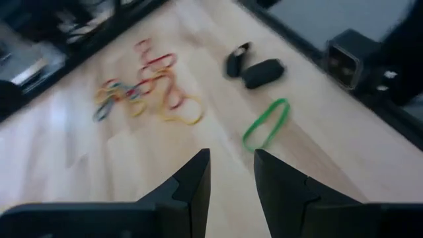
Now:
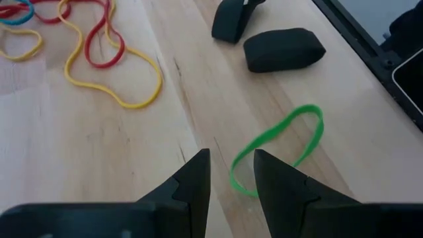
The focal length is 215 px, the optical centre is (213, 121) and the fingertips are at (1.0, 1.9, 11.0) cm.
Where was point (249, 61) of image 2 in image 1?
[246, 84]
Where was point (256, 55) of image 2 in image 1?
[248, 80]
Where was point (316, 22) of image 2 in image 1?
[283, 51]
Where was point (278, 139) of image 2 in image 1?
[267, 120]
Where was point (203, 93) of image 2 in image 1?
[225, 107]
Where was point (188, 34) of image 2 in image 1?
[213, 79]
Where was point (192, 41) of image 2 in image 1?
[215, 82]
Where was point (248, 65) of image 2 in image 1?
[246, 86]
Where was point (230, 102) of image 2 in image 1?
[239, 107]
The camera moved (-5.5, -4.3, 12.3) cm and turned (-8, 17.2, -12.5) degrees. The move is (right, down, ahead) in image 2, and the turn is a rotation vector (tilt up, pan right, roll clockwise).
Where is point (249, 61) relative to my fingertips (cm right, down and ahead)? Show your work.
In image 1: (246, 84)
Lens distortion: small
With the camera's turn undone = (246, 84) rotated by (8, -17.2, 12.5) degrees = (192, 54)
Parallax in x = 192 - 249 = -57 px
Pixels from centre = 192 - 213 = -21 px
Depth = (focal length * move right - pixels from centre * move ahead) / parallax = (215 * (-5.5) - (-21) * 12.3) / (-57) = (-1182.5 - (-258.3)) / (-57) = -924.2 / (-57) = 16.2 cm
Right of the camera = (x - centre x) * depth / focal length = (249 - 213) * 16.2 / 215 = 2.7 cm
Down from the camera = (y - centre y) * depth / focal length = (61 - 121) * 16.2 / 215 = -4.5 cm
From the fingertips = (right, down, depth) - fingertips = (2.7, -4.5, 16.2) - (1.0, 1.9, 11.0) = (1.7, -6.4, 5.2) cm
Is that point where the fingertips would close? no
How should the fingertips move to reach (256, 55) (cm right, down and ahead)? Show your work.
In image 1: (248, 80)
Lens distortion: small
With the camera's turn undone = (248, 80) rotated by (8, -17.2, 12.5) degrees = (195, 50)
Parallax in x = 195 - 256 = -61 px
Pixels from centre = 195 - 213 = -18 px
Depth = (focal length * move right - pixels from centre * move ahead) / parallax = (215 * (-5.5) - (-18) * 12.3) / (-61) = (-1182.5 - (-221.4)) / (-61) = -961.1 / (-61) = 15.8 cm
Right of the camera = (x - centre x) * depth / focal length = (256 - 213) * 15.8 / 215 = 3.2 cm
Down from the camera = (y - centre y) * depth / focal length = (55 - 121) * 15.8 / 215 = -4.9 cm
From the fingertips = (right, down, depth) - fingertips = (3.2, -4.9, 15.8) - (1.0, 1.9, 11.0) = (2.2, -6.8, 4.8) cm
Is that point where the fingertips would close? no
